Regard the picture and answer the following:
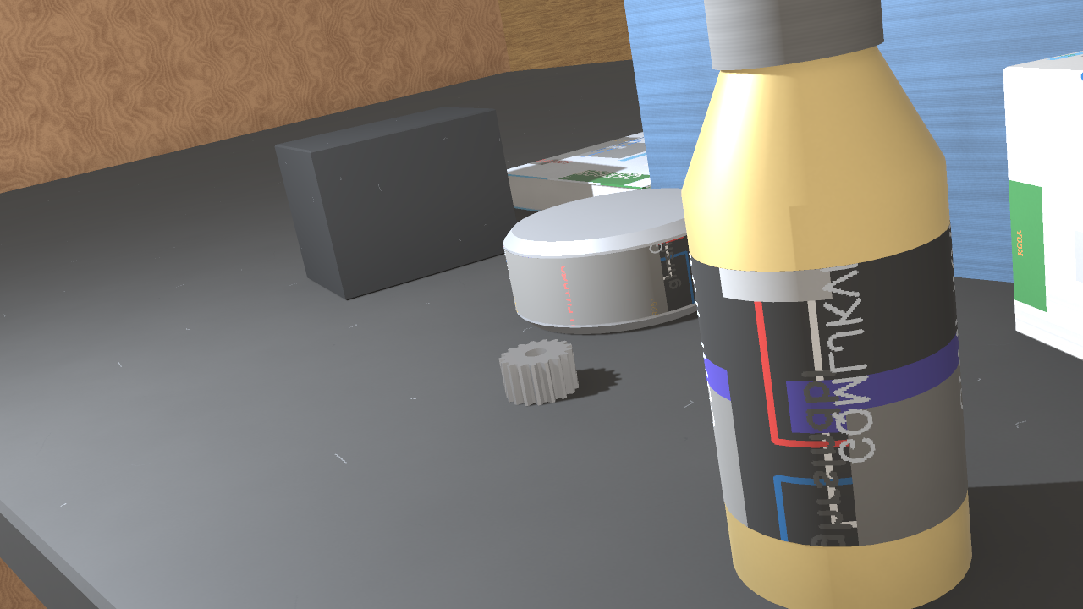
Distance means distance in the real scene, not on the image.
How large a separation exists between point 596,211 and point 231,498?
18.2cm

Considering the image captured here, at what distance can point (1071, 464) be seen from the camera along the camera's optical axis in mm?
232

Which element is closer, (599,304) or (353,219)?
(599,304)

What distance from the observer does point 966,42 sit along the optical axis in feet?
1.11

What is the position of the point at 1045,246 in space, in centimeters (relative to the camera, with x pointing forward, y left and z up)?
(28.6, -13.8, 1.6)

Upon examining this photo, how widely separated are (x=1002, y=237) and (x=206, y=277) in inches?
16.58

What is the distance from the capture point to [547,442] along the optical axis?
0.29 m

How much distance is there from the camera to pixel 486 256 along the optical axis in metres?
0.51

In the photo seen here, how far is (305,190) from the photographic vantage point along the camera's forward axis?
494 mm

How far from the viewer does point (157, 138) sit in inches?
56.27

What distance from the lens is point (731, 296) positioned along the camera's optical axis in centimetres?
18.5

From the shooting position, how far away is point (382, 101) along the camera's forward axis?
5.423 ft

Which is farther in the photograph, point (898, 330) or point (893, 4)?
point (893, 4)

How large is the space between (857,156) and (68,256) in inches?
27.37

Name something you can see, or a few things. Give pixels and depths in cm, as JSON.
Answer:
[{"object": "box", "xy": [398, 198], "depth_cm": 48.8}, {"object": "gear", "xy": [539, 372], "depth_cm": 32.0}]

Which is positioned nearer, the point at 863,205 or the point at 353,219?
the point at 863,205

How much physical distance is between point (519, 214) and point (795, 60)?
43.7 centimetres

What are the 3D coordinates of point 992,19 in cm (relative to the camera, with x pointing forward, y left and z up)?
(32.9, -14.2, 8.9)
